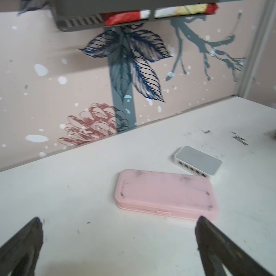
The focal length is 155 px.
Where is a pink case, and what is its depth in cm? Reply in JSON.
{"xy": [165, 194], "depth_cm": 32.6}
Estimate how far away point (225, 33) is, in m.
0.608
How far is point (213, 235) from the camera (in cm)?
7.4
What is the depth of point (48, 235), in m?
0.310
